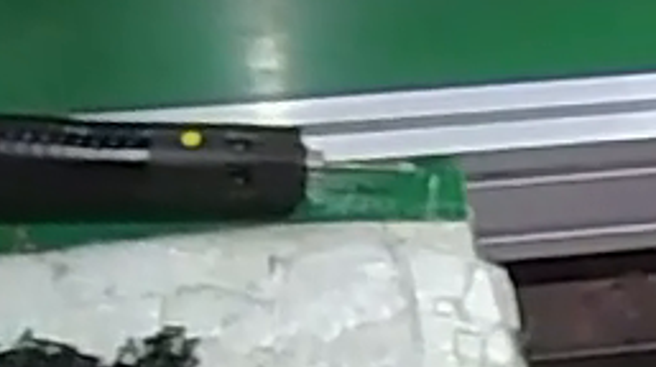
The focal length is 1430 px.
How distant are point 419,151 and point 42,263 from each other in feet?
0.55

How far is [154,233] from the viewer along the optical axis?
0.60m

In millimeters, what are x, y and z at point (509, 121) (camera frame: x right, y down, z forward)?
(81, -28, 641)

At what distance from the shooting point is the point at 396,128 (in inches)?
25.11

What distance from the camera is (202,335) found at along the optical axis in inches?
21.93

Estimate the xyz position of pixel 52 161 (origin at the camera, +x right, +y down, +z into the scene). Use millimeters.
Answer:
(-111, -9, 591)

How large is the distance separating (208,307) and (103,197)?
2.71 inches

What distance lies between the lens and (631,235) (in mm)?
686

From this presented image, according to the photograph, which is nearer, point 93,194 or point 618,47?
point 93,194

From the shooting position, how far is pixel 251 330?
0.56m

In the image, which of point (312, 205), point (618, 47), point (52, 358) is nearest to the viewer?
point (52, 358)

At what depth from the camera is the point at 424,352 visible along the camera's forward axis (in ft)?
1.80

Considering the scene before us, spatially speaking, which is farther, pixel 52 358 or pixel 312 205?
pixel 312 205

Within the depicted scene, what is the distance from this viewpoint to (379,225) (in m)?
0.60

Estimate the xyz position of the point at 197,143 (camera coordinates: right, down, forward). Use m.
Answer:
(-0.053, -0.016, 0.591)

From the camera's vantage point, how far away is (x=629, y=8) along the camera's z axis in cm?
125.6

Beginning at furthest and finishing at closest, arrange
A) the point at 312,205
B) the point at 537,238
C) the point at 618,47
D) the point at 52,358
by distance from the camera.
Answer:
the point at 618,47, the point at 537,238, the point at 312,205, the point at 52,358

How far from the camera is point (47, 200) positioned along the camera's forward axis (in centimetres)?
59.5

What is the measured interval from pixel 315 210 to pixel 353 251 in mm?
27

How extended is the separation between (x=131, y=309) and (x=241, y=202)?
0.06 metres

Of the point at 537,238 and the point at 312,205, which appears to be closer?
the point at 312,205

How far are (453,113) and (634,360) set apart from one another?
0.73 m

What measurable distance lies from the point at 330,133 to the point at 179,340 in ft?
0.41
